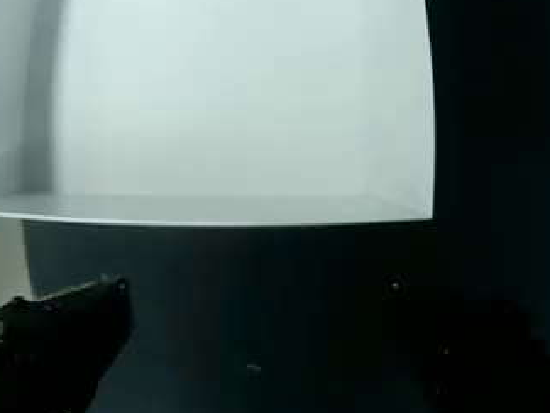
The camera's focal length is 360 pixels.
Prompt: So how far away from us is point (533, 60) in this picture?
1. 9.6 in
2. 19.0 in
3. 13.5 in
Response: 3

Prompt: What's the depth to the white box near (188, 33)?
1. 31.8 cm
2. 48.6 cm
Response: 1

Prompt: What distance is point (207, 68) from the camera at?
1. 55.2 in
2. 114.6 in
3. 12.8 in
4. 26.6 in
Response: 3

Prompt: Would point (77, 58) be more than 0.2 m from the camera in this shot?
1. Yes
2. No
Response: 1

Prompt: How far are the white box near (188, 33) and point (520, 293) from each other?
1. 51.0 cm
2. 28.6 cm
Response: 1

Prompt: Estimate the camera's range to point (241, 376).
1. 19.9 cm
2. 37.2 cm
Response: 2

